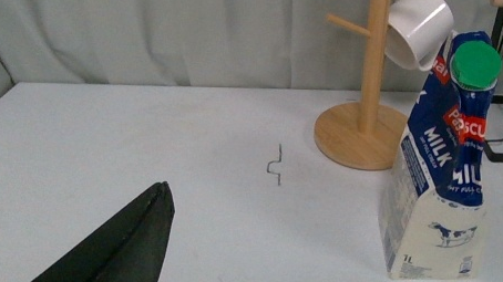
the round green cap offset left or right of the gripper: right by 0.101m
remaining stroke from the jaw tips to the round green cap: 0.175m
